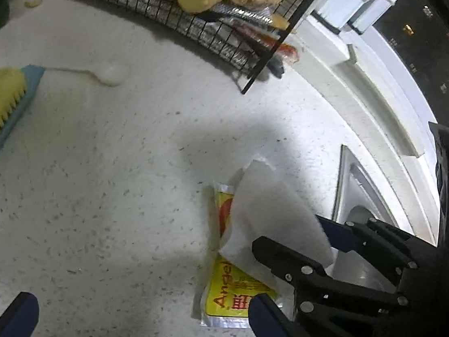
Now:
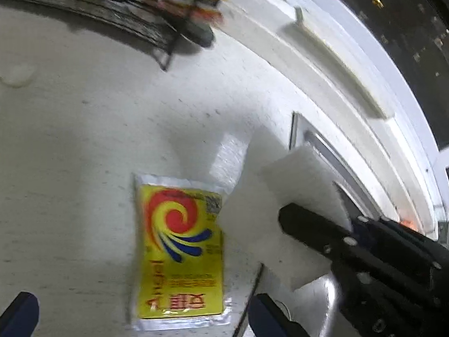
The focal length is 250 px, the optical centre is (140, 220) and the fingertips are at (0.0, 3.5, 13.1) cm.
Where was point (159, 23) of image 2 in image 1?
[243, 49]
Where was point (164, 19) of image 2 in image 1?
[249, 46]
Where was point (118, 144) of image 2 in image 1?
[204, 156]
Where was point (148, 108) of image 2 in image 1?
[230, 127]
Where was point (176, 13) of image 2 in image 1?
[261, 44]
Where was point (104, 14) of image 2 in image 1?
[191, 30]
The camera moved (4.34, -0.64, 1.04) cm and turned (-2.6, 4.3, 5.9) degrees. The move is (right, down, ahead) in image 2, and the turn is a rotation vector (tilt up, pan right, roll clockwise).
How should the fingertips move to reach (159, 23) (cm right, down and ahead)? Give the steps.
Match in image 1: (243, 49)
Lens distortion: too large to triangulate
Depth ≈ 14.3 cm
Right of the camera ≈ 1.4 cm
Down from the camera ≈ -14.8 cm
Offset = (right, down, depth) − fingertips = (1.4, -14.8, 14.3) − (0.0, 3.5, 13.1) = (1.4, -18.3, 1.2) cm
Between the fingers? no
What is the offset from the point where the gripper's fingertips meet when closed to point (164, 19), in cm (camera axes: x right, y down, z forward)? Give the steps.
Match in image 1: (249, 46)
Lens distortion: too large to triangulate
Depth ≈ 14.0 cm
Right of the camera ≈ 1.8 cm
Down from the camera ≈ -14.9 cm
Offset = (right, down, depth) − fingertips = (1.8, -14.9, 14.0) − (0.0, 3.5, 13.1) = (1.8, -18.4, 0.9) cm
Between the fingers? no
